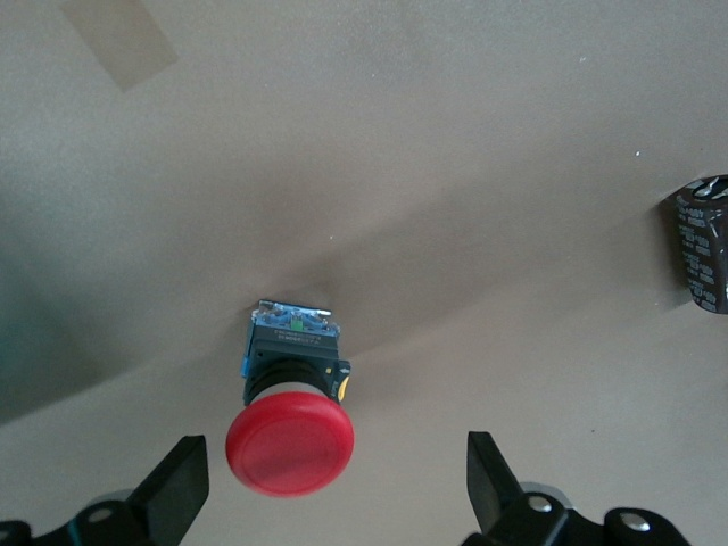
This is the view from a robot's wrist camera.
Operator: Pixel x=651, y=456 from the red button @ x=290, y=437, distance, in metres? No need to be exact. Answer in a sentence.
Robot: A straight line from pixel x=651, y=456 to the red button @ x=290, y=437 would be 0.25 metres long.
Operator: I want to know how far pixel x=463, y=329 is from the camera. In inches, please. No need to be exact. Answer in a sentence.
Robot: The estimated depth of pixel x=463, y=329 from the camera is 8 inches.
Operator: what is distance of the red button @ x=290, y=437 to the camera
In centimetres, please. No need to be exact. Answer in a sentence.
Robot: The z-distance from the camera to the red button @ x=290, y=437 is 13 centimetres.
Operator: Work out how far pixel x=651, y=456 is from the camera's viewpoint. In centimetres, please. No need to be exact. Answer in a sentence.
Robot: The camera is separated from pixel x=651, y=456 by 27 centimetres.
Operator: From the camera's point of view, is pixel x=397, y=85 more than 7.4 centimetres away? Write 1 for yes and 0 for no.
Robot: 1
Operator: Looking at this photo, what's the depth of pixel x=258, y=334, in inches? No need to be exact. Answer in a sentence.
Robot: From where the picture was taken, pixel x=258, y=334 is about 6 inches away.
